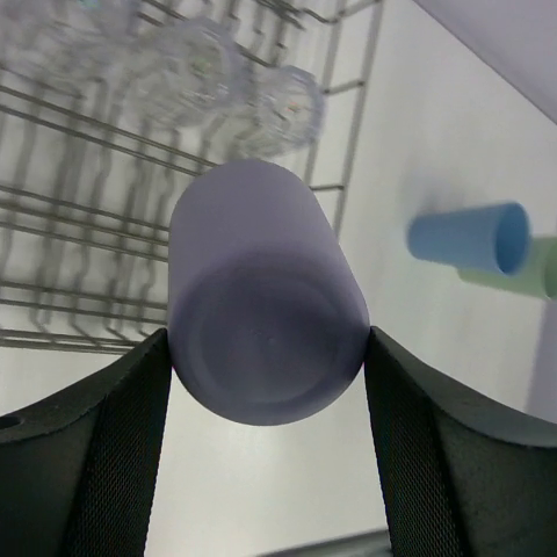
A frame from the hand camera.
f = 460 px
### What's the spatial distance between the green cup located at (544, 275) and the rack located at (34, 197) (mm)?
Estimated: 622 mm.

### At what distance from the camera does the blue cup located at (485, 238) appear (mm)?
498 mm from the camera.

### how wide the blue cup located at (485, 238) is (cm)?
Around 6.9 cm, I'd say.

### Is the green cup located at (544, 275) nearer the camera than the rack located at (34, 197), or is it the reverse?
Should be the rack.

